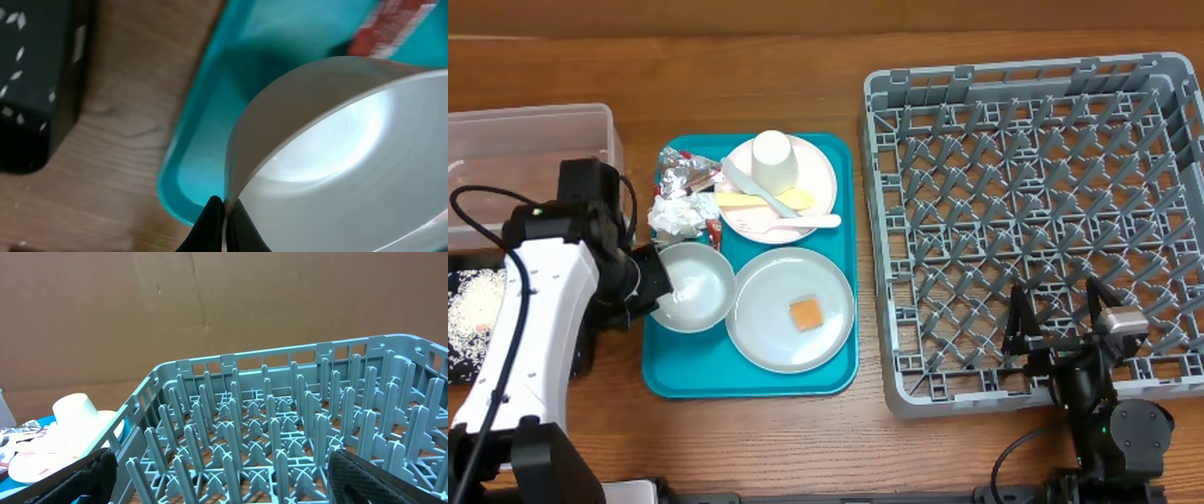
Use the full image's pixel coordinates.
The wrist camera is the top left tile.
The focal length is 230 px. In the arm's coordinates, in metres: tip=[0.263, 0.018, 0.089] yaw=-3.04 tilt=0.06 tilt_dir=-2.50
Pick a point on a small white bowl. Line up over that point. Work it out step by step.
Small white bowl: pixel (336, 154)
Spot straight below the gripper: (217, 119)
Offset right in the image ~ 0.073 m
Offset up in the image ~ -0.003 m
Image right, in the arm's axes = (cos(yaw), sin(yaw)) = (cos(-3.04), sin(-3.04)) = (-0.995, -0.101)
Image up, in the arm's axes = (-sin(yaw), cos(yaw)) = (0.101, -0.995)
Move = offset right * image right + offset up * image up = 0.073 * (-0.995, -0.101) + (-0.003) * (0.101, -0.995) = (-0.073, -0.004) m
Target = tip + move = (0.263, 0.018) + (-0.073, -0.004) = (0.190, 0.014) m
Distance to move = sqrt((-0.073)**2 + (-0.004)**2) = 0.073 m
Lined up before moving (within 0.02 m)? 0.073 >= 0.02, so no
